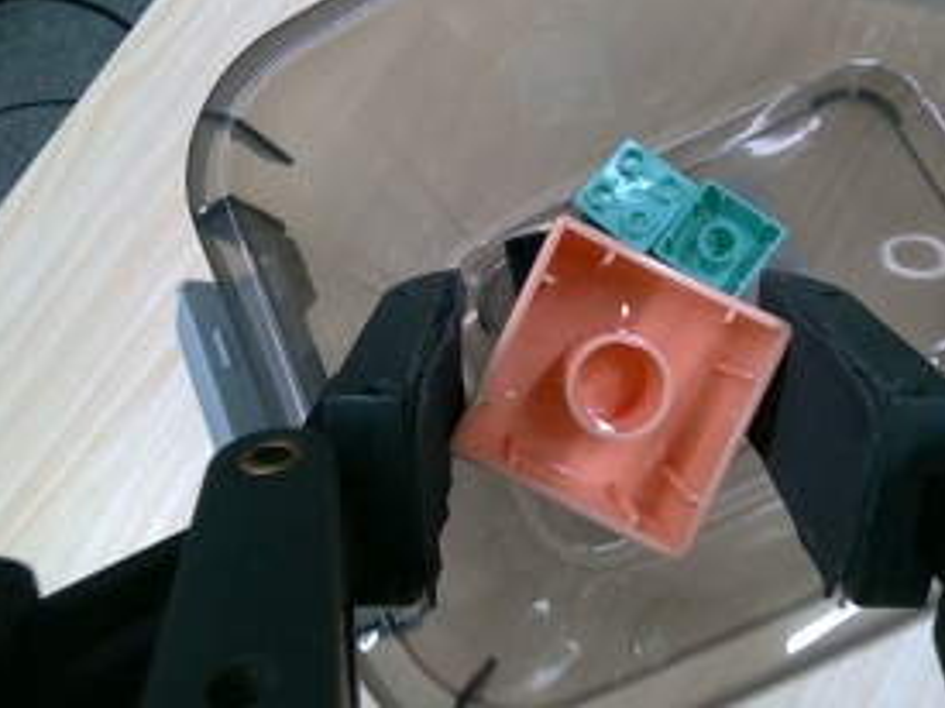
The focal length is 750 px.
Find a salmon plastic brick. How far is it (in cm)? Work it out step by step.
Position in the image: (630, 372)
Opposite edges: (502, 330), (737, 445)
Size in the image = sqrt((737 - 502)^2 + (445 - 330)^2) = 262 px
Actual size ≈ 3.2 cm
Distance from the camera = focal length * actual size / size in the image = 750 * 3.2 / 262 = 9.2 cm
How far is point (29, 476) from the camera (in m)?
0.295
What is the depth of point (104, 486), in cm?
28.9
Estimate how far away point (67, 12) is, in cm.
115.2
